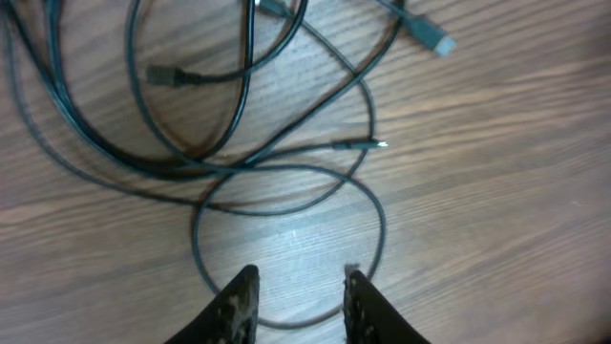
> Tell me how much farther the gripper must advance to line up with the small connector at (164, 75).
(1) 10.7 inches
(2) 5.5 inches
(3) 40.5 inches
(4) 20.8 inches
(2)
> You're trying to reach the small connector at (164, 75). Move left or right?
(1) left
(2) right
(1)
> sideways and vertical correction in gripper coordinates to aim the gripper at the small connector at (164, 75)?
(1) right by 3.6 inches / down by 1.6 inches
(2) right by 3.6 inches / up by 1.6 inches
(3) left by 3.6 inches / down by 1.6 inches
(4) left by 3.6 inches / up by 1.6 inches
(4)
